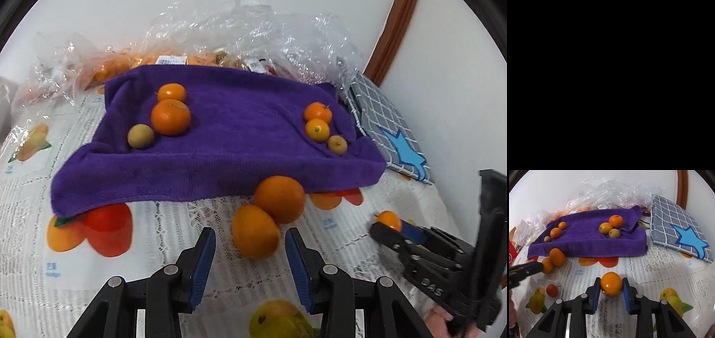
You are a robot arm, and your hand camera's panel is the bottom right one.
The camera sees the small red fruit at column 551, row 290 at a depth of 4.1 in.
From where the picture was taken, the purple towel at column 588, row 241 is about 6.0 in away.
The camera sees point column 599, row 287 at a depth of 3.9 in.
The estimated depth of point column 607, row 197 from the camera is 13.0 in.
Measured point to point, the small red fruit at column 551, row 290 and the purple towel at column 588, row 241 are 4.3 in apart.
